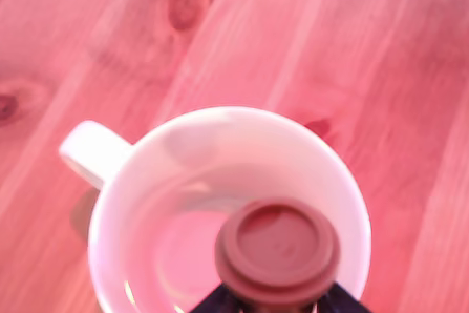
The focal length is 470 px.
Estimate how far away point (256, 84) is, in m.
0.240
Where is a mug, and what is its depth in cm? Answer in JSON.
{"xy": [171, 187], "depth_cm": 17.4}
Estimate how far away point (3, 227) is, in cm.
20.9
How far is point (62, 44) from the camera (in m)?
0.234
